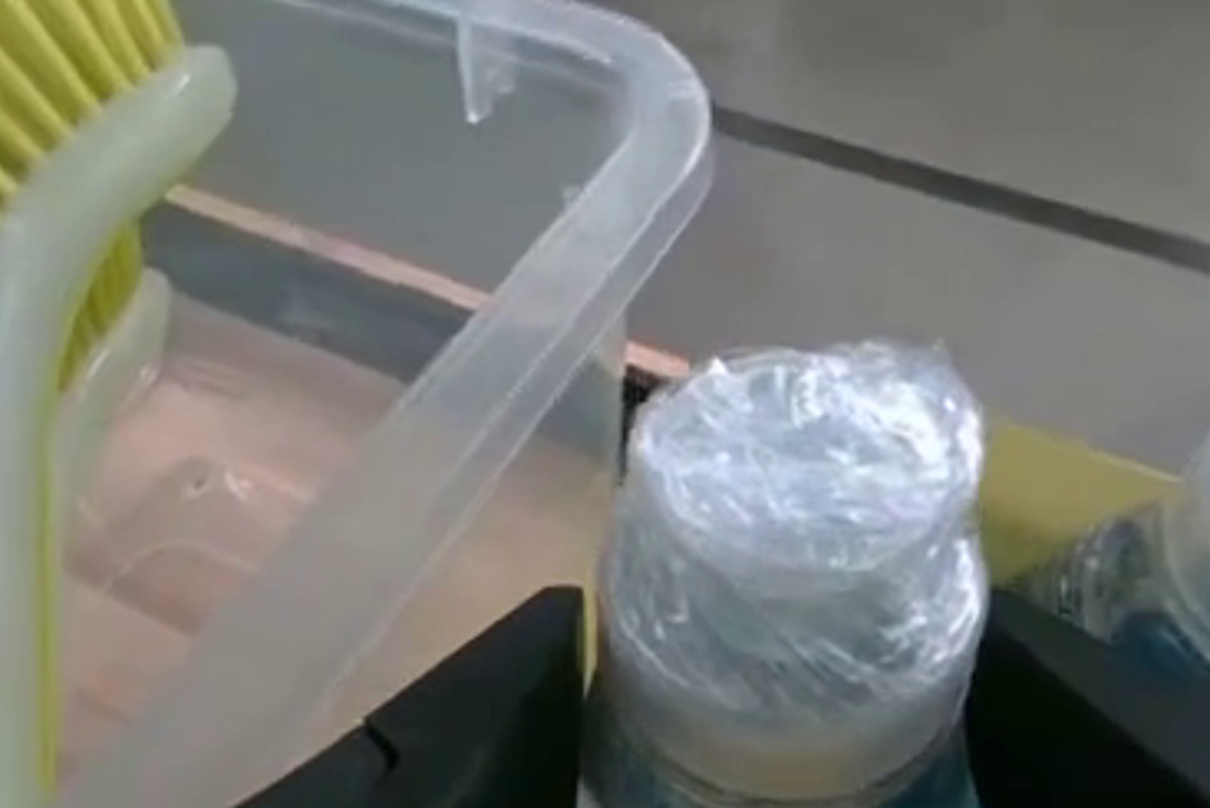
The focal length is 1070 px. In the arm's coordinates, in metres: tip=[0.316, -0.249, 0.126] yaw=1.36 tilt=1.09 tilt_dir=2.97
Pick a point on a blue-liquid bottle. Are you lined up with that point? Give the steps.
Blue-liquid bottle: at (796, 509)
Spot straight below the gripper: (787, 623)
Offset right in the picture ≈ 0.000 m
Offset up in the picture ≈ -0.006 m (measured parallel to the ground, though from here the point appears above the landing spot)
Picture right, in the arm's axes = (cos(yaw), sin(yaw)) = (cos(1.36), sin(1.36)) = (0.209, 0.978)
Picture up, in the arm's axes = (-sin(yaw), cos(yaw)) = (-0.978, 0.209)
Move = offset right * picture right + offset up * picture up = 0.000 * (0.209, 0.978) + (-0.006) * (-0.978, 0.209) = (0.006, -0.001) m
Target = tip + move = (0.316, -0.249) + (0.006, -0.001) = (0.322, -0.250) m
Length of the move = sqrt(0.006^2 + (-0.001)^2) = 0.006 m
Lined up (within 0.02 m)? 0.006 < 0.02, so yes
